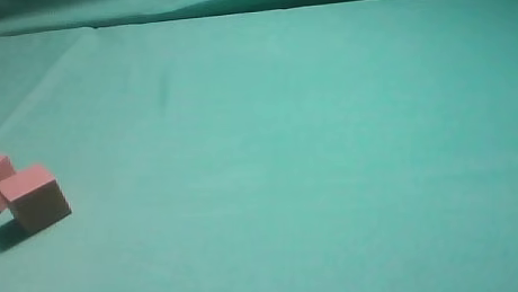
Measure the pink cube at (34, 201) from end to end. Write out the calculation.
Real size ~ 3.9 cm
Edges: (20, 172), (47, 226)
Apparent size = sqrt((47 - 20)**2 + (226 - 172)**2) = 60 px
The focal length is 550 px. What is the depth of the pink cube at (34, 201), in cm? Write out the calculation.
Distance = focal length * real size / apparent size = 550 * 3.9 / 60 = 35.8 cm
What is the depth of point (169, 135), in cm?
43.3
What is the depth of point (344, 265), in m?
0.302
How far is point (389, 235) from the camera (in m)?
0.318
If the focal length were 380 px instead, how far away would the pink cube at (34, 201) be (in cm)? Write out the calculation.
Distance = focal length * real size / apparent size = 380 * 3.9 / 60 = 24.7 cm
